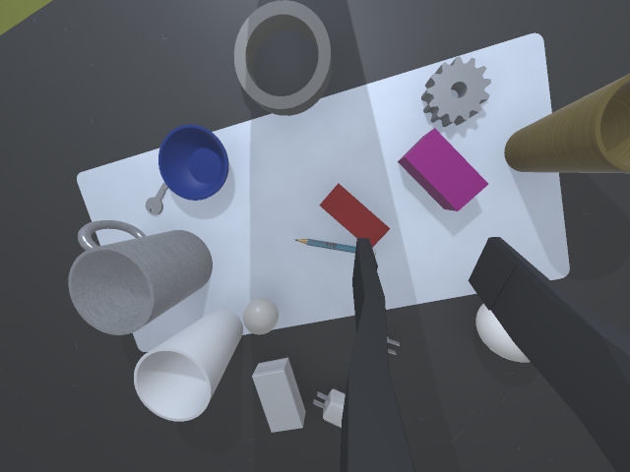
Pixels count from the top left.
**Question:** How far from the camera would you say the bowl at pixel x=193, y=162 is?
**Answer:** 308 millimeters.

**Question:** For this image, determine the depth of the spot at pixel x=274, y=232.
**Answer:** 316 millimeters.

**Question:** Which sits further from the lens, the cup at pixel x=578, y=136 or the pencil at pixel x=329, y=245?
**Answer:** The pencil.

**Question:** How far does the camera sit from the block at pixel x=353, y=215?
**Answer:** 282 millimeters.

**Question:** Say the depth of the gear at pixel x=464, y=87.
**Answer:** 254 millimeters.

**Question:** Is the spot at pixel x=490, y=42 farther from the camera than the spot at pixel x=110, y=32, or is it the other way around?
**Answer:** The spot at pixel x=110, y=32.

